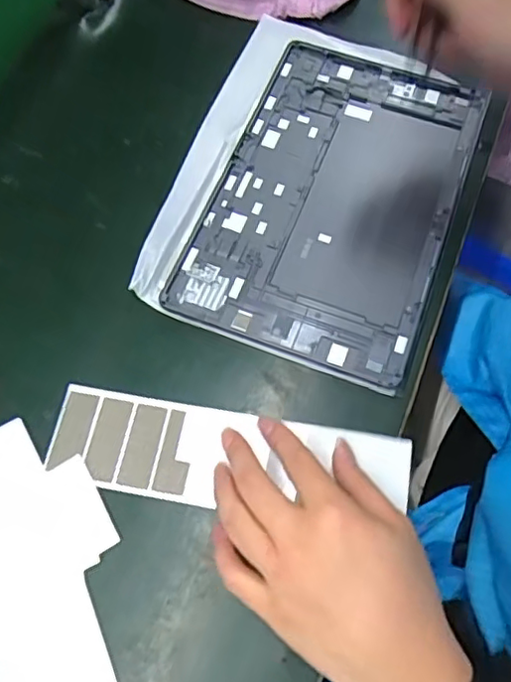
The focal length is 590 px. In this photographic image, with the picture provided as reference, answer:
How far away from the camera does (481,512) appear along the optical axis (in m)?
0.364

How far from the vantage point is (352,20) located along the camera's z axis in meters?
0.479

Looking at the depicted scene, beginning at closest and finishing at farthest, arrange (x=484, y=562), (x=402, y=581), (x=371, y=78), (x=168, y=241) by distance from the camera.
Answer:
(x=402, y=581), (x=484, y=562), (x=168, y=241), (x=371, y=78)

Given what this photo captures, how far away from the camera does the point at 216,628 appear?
0.335 meters

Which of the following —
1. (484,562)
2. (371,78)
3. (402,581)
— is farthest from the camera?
(371,78)

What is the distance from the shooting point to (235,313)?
0.396m

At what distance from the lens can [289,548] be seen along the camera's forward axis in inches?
12.00

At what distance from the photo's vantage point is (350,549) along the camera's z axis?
296mm

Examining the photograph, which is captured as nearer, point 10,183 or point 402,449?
point 402,449

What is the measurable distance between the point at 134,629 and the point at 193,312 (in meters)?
0.188

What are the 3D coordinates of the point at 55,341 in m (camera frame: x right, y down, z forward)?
(-0.132, 0.000, 0.399)

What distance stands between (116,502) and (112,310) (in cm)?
12.5

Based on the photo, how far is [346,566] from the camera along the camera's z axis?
29.4 centimetres

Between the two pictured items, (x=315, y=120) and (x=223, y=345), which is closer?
(x=223, y=345)

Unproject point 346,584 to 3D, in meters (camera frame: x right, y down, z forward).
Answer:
(0.045, 0.117, 0.292)

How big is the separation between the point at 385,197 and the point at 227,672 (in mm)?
367

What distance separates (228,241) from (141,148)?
11.8 cm

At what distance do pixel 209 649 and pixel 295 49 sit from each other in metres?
0.435

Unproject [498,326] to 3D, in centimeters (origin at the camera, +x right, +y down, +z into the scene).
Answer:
(22.4, -1.4, 53.1)

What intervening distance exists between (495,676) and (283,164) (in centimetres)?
34.4

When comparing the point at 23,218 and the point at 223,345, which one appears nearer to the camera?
the point at 223,345

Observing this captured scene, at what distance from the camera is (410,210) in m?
0.500

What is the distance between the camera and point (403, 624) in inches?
11.23
